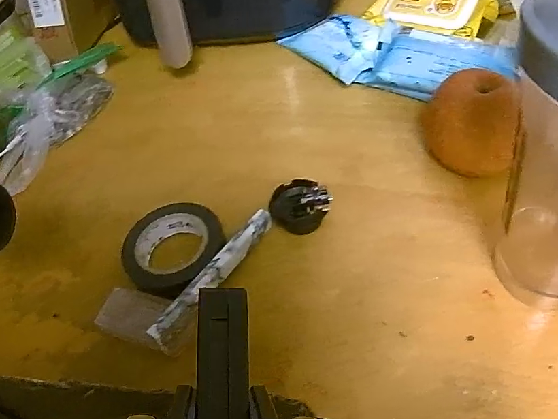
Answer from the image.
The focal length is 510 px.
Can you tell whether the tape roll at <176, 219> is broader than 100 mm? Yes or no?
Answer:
No
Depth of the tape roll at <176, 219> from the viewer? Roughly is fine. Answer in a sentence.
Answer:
The tape roll at <176, 219> appears at a camera distance of 15 in.
